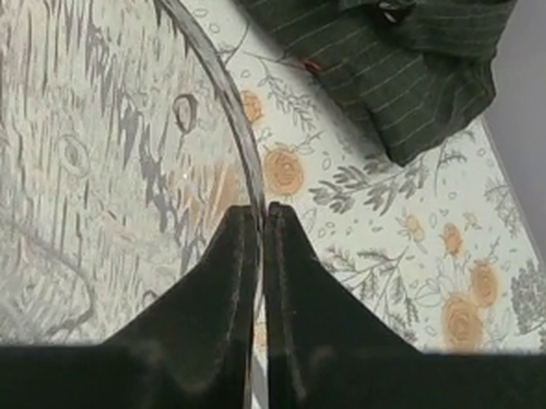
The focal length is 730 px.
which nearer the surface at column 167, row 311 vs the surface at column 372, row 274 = surface at column 167, row 311
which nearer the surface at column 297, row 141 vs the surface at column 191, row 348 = surface at column 191, row 348
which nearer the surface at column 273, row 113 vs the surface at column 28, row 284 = surface at column 28, row 284
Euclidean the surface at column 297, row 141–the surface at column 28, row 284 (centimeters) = 22.8
